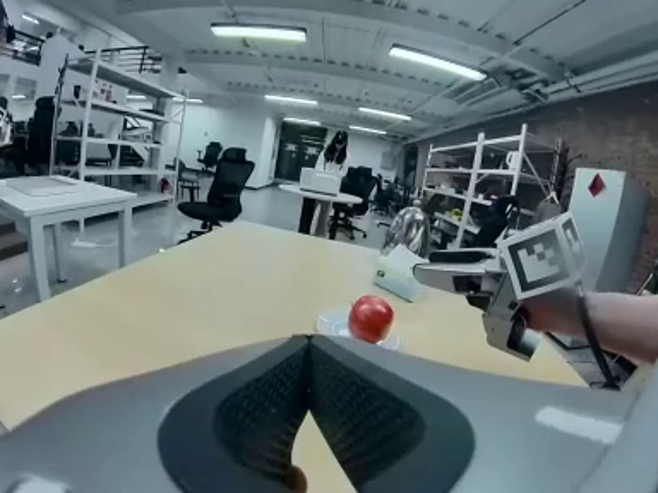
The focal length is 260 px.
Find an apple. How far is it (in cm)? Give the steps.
Location: (370, 317)
Opposite edges: (349, 312), (392, 326)
Size in the image = √((392 - 349)² + (326 - 312)²) = 45 px
Physical size ≈ 7.2 cm
Distance from the camera = focal length × physical size / size in the image = 260 × 7.2 / 45 = 41.6 cm
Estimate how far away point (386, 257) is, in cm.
66.7
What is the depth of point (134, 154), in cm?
459.5
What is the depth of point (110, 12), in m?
2.231
